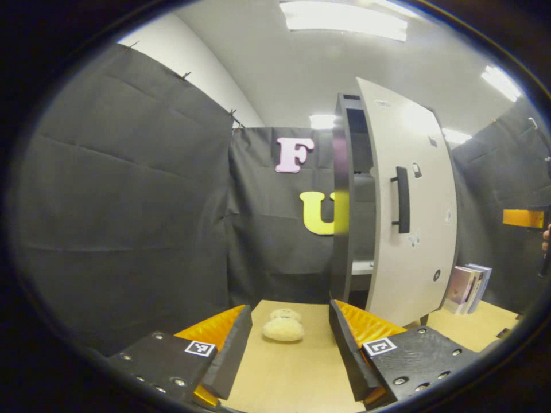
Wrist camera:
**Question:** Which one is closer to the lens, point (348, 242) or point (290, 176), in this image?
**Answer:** Point (348, 242).

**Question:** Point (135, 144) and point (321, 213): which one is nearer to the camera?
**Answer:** Point (135, 144).

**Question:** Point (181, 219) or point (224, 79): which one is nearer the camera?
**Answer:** Point (181, 219).

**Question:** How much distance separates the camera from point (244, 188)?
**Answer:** 1.26m.

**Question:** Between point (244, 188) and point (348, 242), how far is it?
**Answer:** 0.93m.

